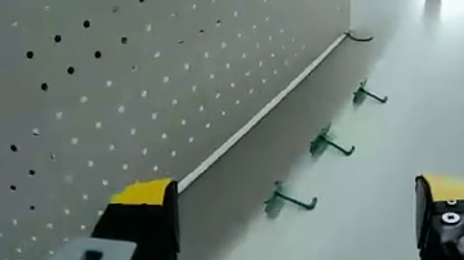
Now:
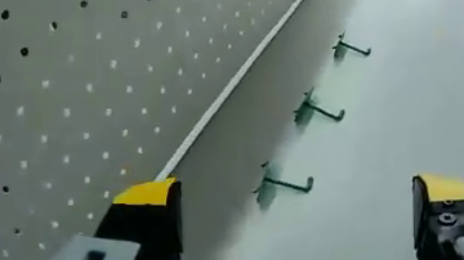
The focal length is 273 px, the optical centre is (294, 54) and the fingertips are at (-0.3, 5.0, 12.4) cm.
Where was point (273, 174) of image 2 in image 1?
[284, 190]
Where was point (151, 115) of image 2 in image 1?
[170, 140]
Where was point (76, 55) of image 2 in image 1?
[113, 82]
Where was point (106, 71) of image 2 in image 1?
[136, 98]
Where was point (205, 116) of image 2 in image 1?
[220, 148]
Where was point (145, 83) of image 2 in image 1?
[168, 113]
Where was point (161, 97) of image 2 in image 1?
[181, 127]
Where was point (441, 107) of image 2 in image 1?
[444, 152]
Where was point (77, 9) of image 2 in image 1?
[118, 44]
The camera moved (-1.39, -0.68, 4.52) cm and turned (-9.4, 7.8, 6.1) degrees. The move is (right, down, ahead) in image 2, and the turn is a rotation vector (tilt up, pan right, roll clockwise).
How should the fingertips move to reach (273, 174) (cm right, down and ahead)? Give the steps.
Match in image 1: (284, 190)
Lens distortion: too large to triangulate
Depth by eye ≈ 22.9 cm
Right of the camera ≈ -1.9 cm
Down from the camera ≈ 10.8 cm
Offset = (right, down, depth) - fingertips = (-1.9, 10.8, 22.9) - (-0.3, 5.0, 12.4) = (-1.6, 5.8, 10.5) cm
Would closing now pinch that exact spot? no
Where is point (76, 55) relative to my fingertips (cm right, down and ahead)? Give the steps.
Match in image 1: (113, 82)
Lens distortion: too large to triangulate
Depth by eye ≈ 13.7 cm
Right of the camera ≈ -14.3 cm
Down from the camera ≈ 0.1 cm
Offset = (right, down, depth) - fingertips = (-14.3, 0.1, 13.7) - (-0.3, 5.0, 12.4) = (-14.0, -4.9, 1.3) cm
Would closing now pinch that exact spot? no
